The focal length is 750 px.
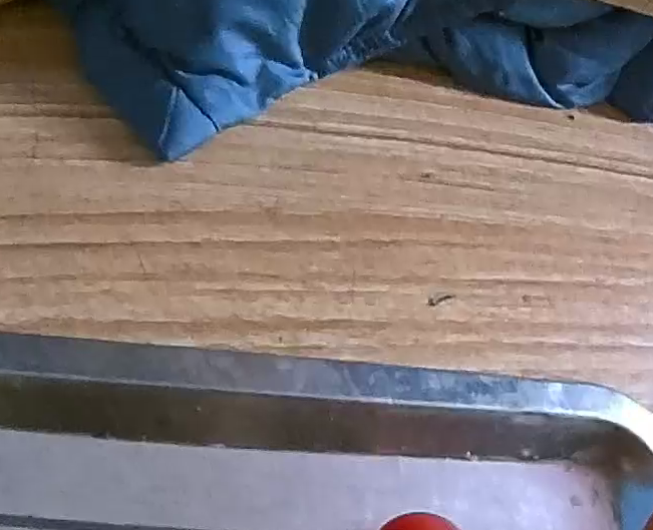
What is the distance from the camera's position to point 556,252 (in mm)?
240

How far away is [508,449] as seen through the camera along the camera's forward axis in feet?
0.650

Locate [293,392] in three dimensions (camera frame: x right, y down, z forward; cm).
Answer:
(-0.8, 3.1, 18.1)

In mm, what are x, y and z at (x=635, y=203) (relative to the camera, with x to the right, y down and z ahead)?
(113, -25, 260)

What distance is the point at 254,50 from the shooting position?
224 millimetres

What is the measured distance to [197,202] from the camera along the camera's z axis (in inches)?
8.61

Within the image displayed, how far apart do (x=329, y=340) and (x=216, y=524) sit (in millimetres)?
61

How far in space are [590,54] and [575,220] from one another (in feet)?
0.212

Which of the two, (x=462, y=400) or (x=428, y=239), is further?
(x=428, y=239)

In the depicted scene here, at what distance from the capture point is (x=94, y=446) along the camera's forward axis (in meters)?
0.176

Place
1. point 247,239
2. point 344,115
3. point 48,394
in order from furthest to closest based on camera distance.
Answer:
point 344,115 → point 247,239 → point 48,394

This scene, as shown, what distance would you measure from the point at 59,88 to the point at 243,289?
9.3cm

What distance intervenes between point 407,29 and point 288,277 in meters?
0.095

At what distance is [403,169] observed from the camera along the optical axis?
0.791 feet

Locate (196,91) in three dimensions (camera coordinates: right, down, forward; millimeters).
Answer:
(-40, -53, 220)

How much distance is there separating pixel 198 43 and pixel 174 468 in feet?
0.397

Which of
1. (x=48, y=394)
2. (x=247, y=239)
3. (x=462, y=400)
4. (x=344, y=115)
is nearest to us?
(x=48, y=394)

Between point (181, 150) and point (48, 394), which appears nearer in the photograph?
point (48, 394)

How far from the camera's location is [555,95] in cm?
26.7

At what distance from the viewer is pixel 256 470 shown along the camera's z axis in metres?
0.183

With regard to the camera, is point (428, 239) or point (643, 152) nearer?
point (428, 239)

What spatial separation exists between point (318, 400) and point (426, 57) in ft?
0.454

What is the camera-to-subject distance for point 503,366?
0.215m
